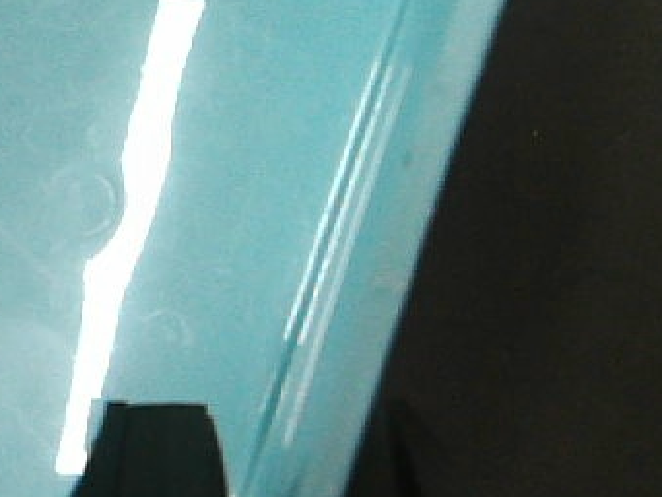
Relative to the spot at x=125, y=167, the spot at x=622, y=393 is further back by 2.9 inches.
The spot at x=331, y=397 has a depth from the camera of 7.3 inches.
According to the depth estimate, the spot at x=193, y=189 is 7.8 inches from the camera.
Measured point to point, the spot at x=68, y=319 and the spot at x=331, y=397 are 2.2 inches apart.
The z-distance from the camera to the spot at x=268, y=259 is 8.0 inches.
